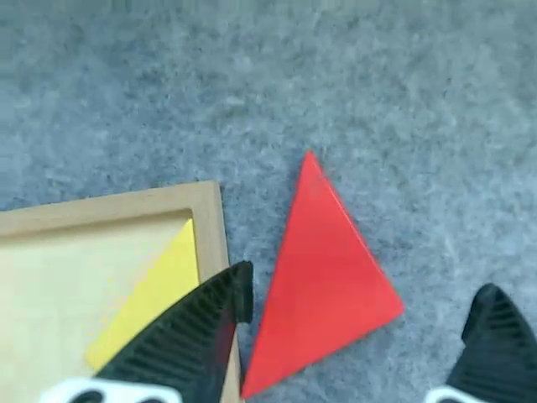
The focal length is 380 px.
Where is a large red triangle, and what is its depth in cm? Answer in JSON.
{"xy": [331, 294], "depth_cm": 13.7}
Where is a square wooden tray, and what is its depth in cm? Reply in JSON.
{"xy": [73, 256], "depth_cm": 15.8}
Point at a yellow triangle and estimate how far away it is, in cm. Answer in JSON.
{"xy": [172, 277], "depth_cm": 14.4}
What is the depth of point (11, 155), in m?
0.17
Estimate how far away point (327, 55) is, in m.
0.15
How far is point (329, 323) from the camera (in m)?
0.14
